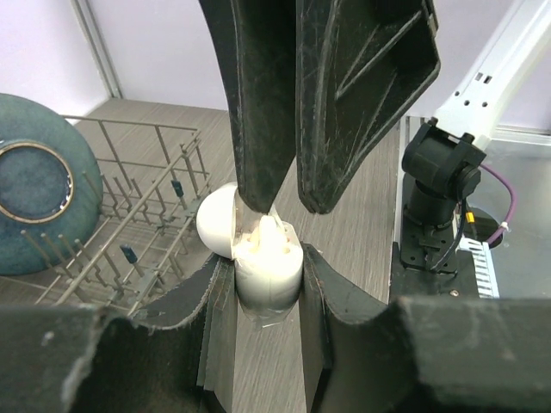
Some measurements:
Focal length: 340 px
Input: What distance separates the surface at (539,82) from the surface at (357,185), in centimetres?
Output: 38.9cm.
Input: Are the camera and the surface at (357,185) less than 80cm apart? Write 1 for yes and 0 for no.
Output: 1
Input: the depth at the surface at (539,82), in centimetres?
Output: 60.3cm.
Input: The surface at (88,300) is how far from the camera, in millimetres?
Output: 421mm.
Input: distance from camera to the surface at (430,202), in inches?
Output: 17.7in.
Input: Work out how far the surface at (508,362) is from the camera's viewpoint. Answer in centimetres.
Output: 3.1cm.
